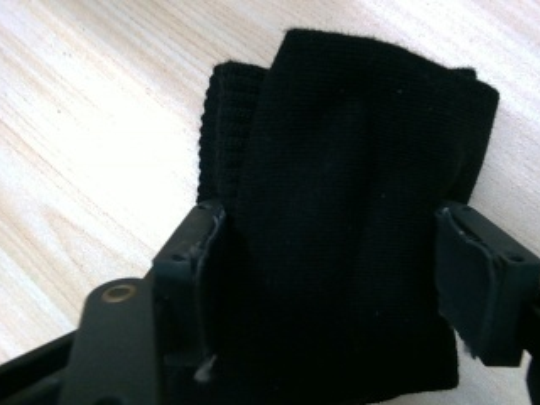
How far from the camera would you say the wooden table at pixel (43, 127) is (inches)? Round it. Spell it out. -> six inches
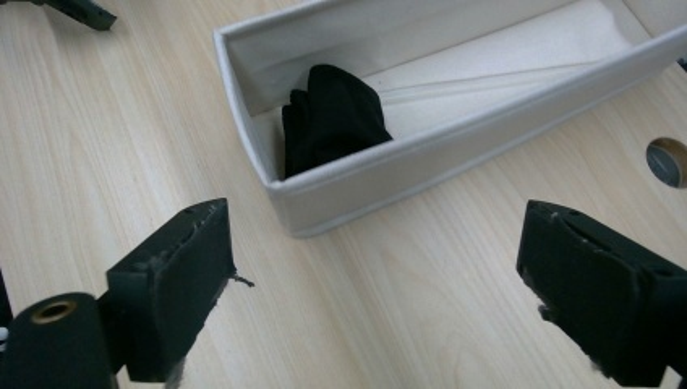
How far from the camera would you say the surface at (413, 350) is (inches)? Round it. Spell it out. -> ten inches
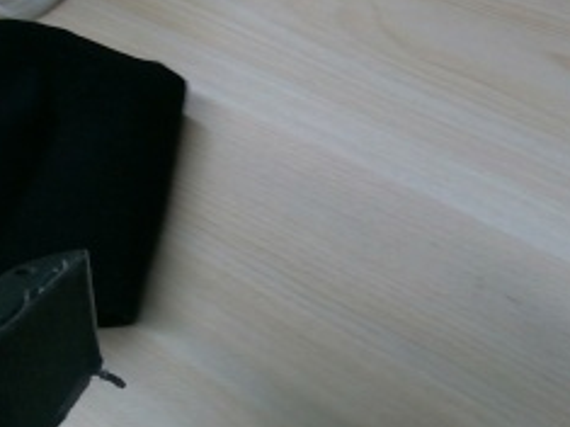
How far from the camera would you say the surface at (408, 226) is (inches)? Round it. Spell it out. -> six inches
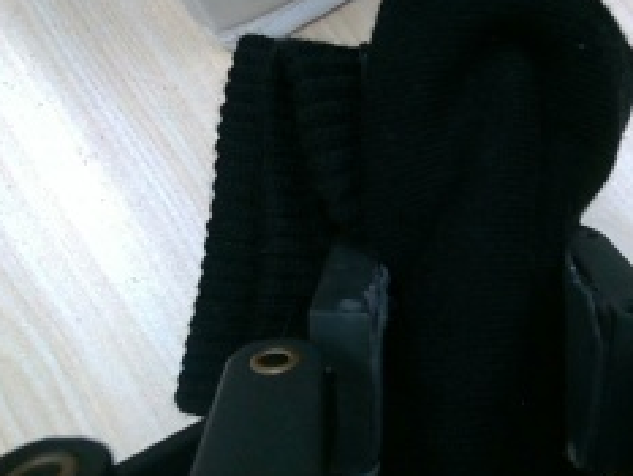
How far from the camera would you say the cloth at pixel (479, 150) is (inches)? Round it. Spell it out. -> three inches
